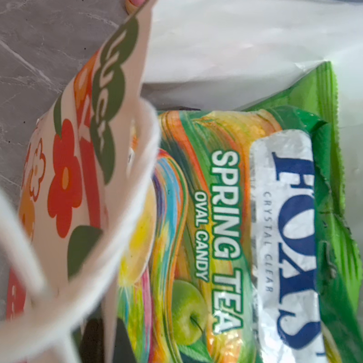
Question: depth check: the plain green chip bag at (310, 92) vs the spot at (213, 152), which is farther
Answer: the plain green chip bag at (310, 92)

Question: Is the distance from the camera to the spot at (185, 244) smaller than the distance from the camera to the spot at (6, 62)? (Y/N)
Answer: Y

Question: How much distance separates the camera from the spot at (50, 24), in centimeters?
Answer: about 36.5 cm

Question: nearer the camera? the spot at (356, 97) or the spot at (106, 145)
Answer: the spot at (106, 145)

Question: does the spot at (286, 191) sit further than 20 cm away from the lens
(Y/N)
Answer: N

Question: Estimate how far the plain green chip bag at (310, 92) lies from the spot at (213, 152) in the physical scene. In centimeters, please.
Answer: about 9.7 cm

